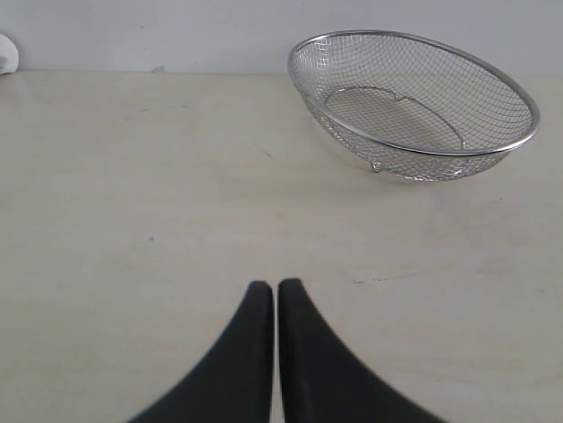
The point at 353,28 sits 0.60 m from the camera.
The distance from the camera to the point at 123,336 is 0.32 m.
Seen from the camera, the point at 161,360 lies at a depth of 0.30 m.
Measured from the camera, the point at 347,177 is 0.46 m away.
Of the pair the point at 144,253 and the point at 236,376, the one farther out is the point at 144,253.
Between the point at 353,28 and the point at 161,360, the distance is 0.49 m.
